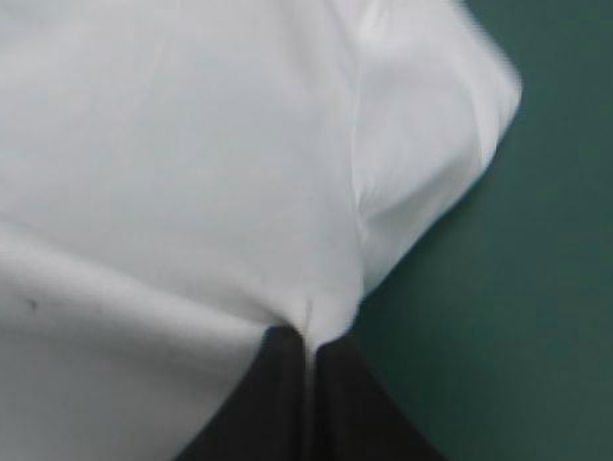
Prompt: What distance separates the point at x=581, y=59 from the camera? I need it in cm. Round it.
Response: Approx. 33 centimeters.

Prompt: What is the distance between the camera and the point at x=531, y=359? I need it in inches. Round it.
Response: Approx. 13 inches.

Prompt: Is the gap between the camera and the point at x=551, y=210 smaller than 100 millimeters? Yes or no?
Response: No.

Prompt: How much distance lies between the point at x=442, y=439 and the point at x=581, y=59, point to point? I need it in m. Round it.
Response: Approx. 0.20 meters.

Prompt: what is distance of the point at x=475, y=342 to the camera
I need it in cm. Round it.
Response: Approx. 33 centimeters.

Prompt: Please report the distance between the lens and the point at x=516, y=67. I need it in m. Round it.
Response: Approx. 0.34 meters.

